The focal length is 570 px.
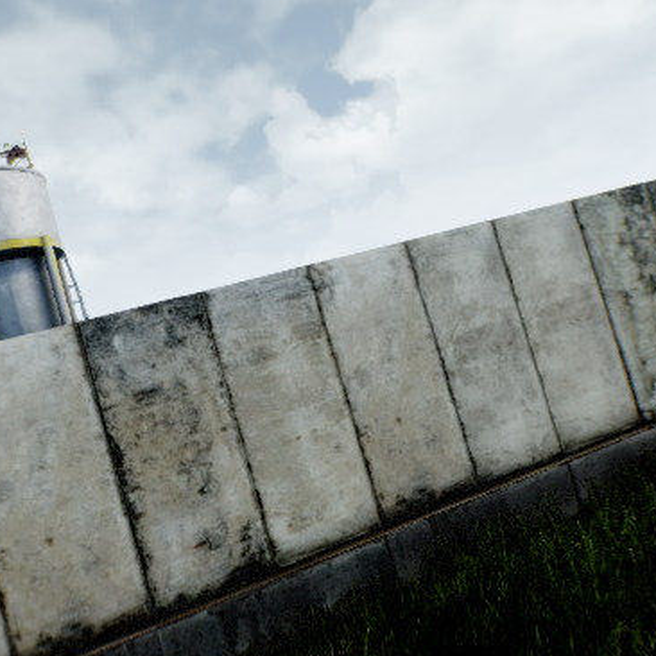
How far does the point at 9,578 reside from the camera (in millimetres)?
5071

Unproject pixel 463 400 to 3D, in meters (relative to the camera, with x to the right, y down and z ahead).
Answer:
(1.53, 0.83, 6.69)

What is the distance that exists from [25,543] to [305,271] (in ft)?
12.4

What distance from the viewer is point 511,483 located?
6.73 m

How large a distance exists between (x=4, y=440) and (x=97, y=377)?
985 mm

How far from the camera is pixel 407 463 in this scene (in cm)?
639

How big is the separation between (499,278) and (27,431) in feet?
17.7

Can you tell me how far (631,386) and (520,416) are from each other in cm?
166

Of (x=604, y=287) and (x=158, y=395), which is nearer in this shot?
(x=158, y=395)

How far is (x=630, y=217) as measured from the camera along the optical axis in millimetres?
7714

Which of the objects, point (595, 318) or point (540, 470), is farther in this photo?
point (595, 318)

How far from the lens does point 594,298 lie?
7403mm

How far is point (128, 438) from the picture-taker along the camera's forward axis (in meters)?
5.50

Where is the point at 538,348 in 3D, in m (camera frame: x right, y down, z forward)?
(2.51, 0.24, 7.07)

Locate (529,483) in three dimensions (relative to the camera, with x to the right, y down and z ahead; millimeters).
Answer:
(2302, 1782, 6801)

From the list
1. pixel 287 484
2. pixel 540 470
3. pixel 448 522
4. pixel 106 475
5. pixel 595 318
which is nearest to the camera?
pixel 106 475

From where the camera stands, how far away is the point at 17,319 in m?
21.2

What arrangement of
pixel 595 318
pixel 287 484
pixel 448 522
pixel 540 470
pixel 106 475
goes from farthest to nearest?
pixel 595 318 > pixel 540 470 > pixel 448 522 > pixel 287 484 > pixel 106 475

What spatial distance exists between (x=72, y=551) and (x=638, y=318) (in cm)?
711

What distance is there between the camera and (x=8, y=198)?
2122 cm

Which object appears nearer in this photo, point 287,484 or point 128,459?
point 128,459

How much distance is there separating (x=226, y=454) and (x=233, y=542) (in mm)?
864

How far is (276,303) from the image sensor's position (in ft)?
20.0
